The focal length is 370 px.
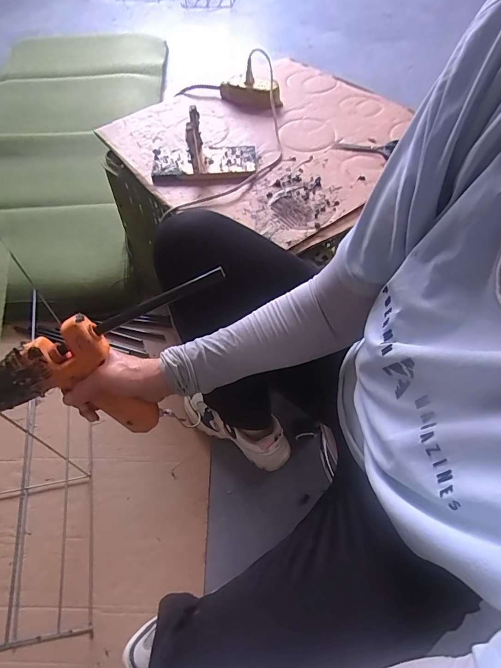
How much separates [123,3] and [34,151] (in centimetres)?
148.5

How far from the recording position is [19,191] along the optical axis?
3.978 ft

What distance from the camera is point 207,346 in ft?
1.39

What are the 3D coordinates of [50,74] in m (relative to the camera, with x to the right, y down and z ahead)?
(-0.826, -1.027, 1.673)

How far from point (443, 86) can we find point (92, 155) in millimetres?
1283

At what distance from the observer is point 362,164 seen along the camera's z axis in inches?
30.75

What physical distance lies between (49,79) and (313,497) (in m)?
1.88

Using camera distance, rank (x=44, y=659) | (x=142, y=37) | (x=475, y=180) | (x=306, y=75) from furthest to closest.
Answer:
(x=142, y=37) > (x=306, y=75) > (x=44, y=659) > (x=475, y=180)

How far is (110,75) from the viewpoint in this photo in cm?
168.4

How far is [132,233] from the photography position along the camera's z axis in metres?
0.95

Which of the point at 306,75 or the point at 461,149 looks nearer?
the point at 461,149

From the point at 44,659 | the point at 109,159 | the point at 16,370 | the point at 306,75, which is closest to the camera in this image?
the point at 16,370

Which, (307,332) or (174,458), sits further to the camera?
(174,458)

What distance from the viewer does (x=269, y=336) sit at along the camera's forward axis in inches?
16.75

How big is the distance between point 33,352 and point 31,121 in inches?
56.62

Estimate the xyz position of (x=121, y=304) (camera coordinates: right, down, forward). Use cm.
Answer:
(-35.1, -6.5, 100.3)

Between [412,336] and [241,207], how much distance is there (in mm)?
500

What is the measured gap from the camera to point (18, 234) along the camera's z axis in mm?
1038

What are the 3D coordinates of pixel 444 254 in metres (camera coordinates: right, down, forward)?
(0.134, -0.050, 0.273)

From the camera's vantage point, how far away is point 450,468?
0.23 meters

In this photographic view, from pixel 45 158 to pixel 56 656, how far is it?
55.45 inches

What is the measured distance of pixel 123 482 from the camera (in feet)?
2.38
